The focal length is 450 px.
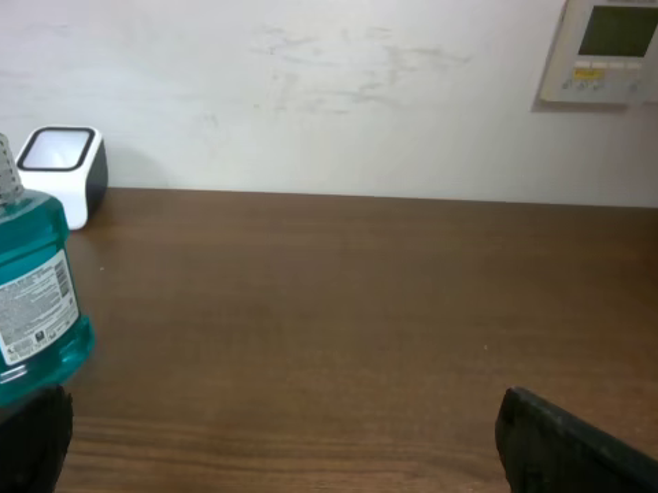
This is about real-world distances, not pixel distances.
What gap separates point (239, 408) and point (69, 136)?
0.417 m

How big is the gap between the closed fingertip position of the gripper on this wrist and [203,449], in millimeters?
209

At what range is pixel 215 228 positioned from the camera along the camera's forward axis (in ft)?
1.719

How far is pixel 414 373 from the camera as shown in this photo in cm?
34.9

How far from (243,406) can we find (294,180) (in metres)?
0.389

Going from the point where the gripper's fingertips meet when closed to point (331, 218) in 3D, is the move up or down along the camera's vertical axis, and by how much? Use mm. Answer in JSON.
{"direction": "up", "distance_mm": 71}

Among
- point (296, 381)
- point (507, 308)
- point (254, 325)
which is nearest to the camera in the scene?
point (296, 381)

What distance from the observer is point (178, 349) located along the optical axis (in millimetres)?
343

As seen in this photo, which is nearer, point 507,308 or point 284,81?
point 507,308

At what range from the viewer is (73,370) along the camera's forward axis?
0.991 ft

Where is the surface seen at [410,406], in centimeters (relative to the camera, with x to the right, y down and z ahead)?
(5.6, 11.2, 32.0)

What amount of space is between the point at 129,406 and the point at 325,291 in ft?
0.673

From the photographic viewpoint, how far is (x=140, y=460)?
0.257 m

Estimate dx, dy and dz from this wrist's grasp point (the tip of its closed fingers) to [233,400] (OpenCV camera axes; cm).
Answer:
(-5.7, 7.3, 21.1)

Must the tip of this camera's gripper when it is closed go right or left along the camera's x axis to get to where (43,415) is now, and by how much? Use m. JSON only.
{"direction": "left", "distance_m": 0.044}

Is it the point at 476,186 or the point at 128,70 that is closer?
the point at 128,70

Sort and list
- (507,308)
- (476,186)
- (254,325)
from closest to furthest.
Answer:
1. (254,325)
2. (507,308)
3. (476,186)

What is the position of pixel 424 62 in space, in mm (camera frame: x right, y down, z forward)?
(118, -231, 569)

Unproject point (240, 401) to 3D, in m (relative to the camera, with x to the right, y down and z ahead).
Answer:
(-0.062, 0.108, 0.305)

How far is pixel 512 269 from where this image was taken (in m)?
0.505

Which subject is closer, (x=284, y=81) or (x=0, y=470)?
(x=0, y=470)

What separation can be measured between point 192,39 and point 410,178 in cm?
34.5

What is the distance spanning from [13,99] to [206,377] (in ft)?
1.583

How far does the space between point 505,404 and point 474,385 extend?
10.49 inches

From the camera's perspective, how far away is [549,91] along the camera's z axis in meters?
0.604

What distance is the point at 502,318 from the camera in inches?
16.61

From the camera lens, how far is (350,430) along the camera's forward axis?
0.296 meters
